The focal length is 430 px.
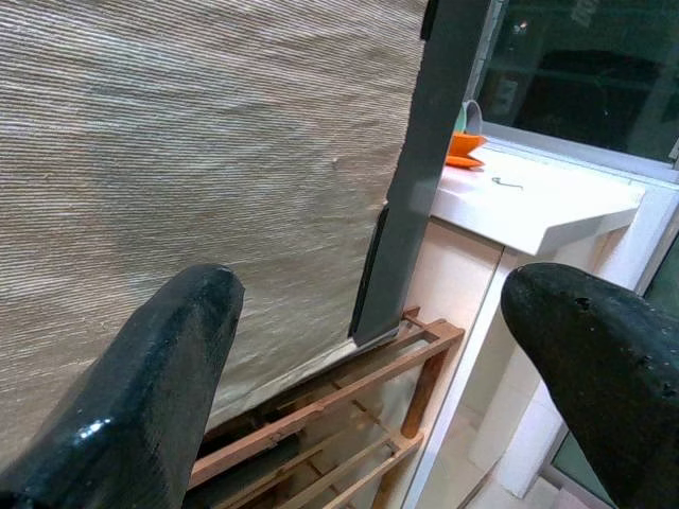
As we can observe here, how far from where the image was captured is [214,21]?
0.613 feet

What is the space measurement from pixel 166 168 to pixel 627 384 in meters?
0.188

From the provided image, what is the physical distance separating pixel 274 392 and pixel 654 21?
3.494ft

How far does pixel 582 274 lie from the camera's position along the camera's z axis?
8.3 centimetres

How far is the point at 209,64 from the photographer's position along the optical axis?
192 millimetres

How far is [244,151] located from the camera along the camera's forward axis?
22.0 centimetres

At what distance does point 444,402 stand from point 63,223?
51.7cm

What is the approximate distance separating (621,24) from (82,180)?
3.642 feet

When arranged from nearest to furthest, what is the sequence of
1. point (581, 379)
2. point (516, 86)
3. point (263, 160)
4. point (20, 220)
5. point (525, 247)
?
point (581, 379) < point (20, 220) < point (263, 160) < point (525, 247) < point (516, 86)

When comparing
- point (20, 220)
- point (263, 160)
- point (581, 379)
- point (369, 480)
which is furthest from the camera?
point (369, 480)

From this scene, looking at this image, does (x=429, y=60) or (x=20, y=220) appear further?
(x=429, y=60)

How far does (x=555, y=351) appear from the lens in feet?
0.274

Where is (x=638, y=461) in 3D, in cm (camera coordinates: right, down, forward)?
(4.6, 3.3, 6.5)

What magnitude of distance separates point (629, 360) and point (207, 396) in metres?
0.075

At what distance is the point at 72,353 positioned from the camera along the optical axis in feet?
0.636

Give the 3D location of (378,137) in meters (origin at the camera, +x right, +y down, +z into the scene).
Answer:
(0.027, -0.078, 0.294)

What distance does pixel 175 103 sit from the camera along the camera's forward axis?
0.612 feet

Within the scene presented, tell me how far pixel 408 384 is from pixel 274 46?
47.5cm

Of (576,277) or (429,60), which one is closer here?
(576,277)

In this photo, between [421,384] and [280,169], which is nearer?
[280,169]

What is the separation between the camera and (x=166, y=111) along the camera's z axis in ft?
0.607

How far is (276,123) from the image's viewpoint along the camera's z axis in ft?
0.749

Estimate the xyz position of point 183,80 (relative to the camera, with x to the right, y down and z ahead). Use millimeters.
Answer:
(-69, -75, 186)
